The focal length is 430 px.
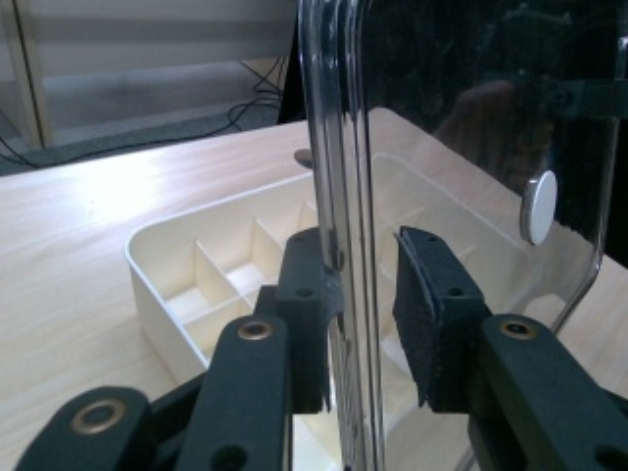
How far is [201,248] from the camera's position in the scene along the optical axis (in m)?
0.325

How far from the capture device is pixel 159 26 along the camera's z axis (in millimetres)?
1466

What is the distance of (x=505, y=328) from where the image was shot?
0.070 meters

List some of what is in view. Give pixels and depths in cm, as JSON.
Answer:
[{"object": "knob", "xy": [540, 207], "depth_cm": 23.7}]

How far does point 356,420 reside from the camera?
93mm

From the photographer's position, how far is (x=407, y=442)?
148mm

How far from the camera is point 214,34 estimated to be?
5.400ft

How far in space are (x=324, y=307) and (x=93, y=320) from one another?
0.289 metres

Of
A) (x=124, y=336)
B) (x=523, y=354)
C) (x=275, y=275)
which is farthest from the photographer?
(x=275, y=275)

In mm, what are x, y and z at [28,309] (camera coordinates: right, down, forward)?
(-206, 53, 309)

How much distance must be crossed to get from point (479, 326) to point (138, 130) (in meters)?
1.775

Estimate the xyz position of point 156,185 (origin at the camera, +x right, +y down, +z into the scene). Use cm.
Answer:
(-16.3, -5.2, 44.2)

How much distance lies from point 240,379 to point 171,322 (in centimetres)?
20.0

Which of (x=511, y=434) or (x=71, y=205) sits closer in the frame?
(x=511, y=434)

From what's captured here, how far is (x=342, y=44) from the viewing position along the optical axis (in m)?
0.077

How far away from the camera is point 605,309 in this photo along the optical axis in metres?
0.473

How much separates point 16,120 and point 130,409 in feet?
5.497

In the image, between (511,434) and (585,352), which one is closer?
(511,434)
